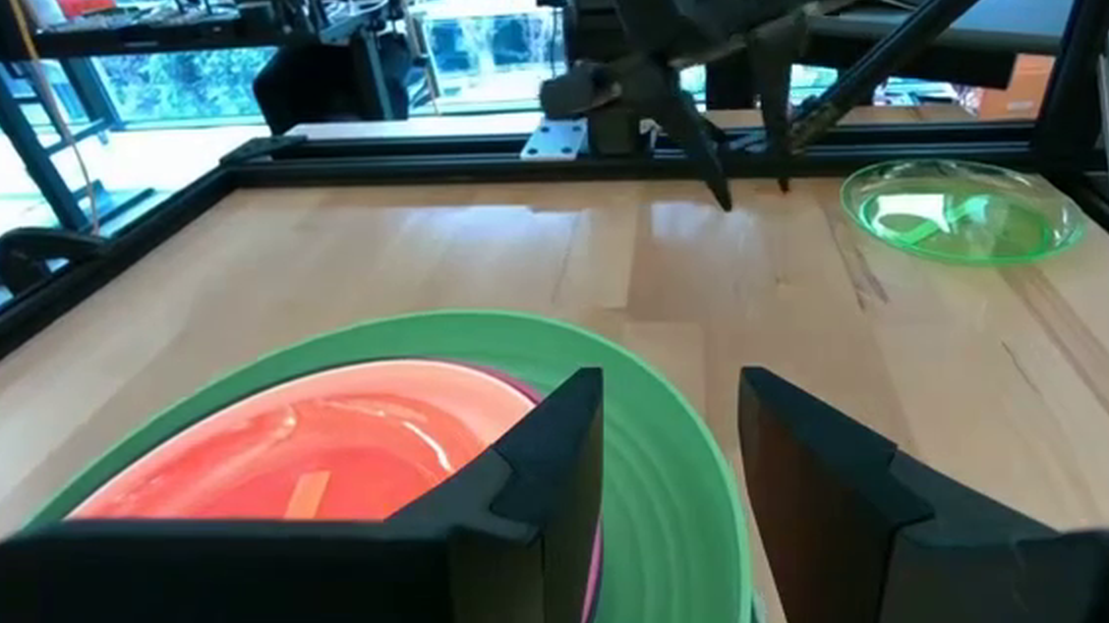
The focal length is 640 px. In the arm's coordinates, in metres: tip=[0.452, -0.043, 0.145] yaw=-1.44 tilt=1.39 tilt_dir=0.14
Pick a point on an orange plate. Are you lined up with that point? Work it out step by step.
Orange plate: pixel (311, 453)
Where the gripper would land if lowered straight down: below the image
Gap right in the image ≈ -0.123 m
Gap up in the image ≈ 0.081 m
Image right, in the arm's axes = (cos(yaw), sin(yaw)) = (cos(-1.44), sin(-1.44)) = (0.130, -0.991)
Image up, in the arm's axes = (-sin(yaw), cos(yaw)) = (0.991, 0.130)
Move = gap right × image right + gap up × image up = -0.123 × (0.130, -0.991) + 0.081 × (0.991, 0.130) = (0.064, 0.132) m
Goal = tip + move = (0.452, -0.043) + (0.064, 0.132) = (0.516, 0.089) m
Length of the move = √(0.064² + 0.132²) = 0.147 m
Lined up (within 0.02 m)? 0.147 ≥ 0.02, so no
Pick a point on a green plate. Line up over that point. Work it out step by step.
Green plate: pixel (663, 472)
Where the gripper would land if lowered straight down: below the image
Gap right in the image ≈ 0.005 m
Gap up in the image ≈ 0.090 m
Image right, in the arm's axes = (cos(yaw), sin(yaw)) = (cos(-1.44), sin(-1.44)) = (0.130, -0.991)
Image up, in the arm's axes = (-sin(yaw), cos(yaw)) = (0.991, 0.130)
Move = gap right × image right + gap up × image up = 0.005 × (0.130, -0.991) + 0.090 × (0.991, 0.130) = (0.090, 0.007) m
Goal = tip + move = (0.452, -0.043) + (0.090, 0.007) = (0.542, -0.036) m
Length of the move = √(0.090² + 0.007²) = 0.090 m
Lined up already (within 0.02 m)? 0.090 ≥ 0.02, so no
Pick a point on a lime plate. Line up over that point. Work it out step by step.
Lime plate: pixel (958, 217)
Where the gripper would land if lowered straight down: below the image
Gap right in the image ≈ 0.237 m
Gap up in the image ≈ 0.339 m
Image right, in the arm's axes = (cos(yaw), sin(yaw)) = (cos(-1.44), sin(-1.44)) = (0.130, -0.991)
Image up, in the arm's axes = (-sin(yaw), cos(yaw)) = (0.991, 0.130)
Move = gap right × image right + gap up × image up = 0.237 × (0.130, -0.991) + 0.339 × (0.991, 0.130) = (0.367, -0.191) m
Goal = tip + move = (0.452, -0.043) + (0.367, -0.191) = (0.819, -0.234) m
Length of the move = √(0.367² + (-0.191)²) = 0.414 m
Lined up already (within 0.02 m)? 0.414 ≥ 0.02, so no
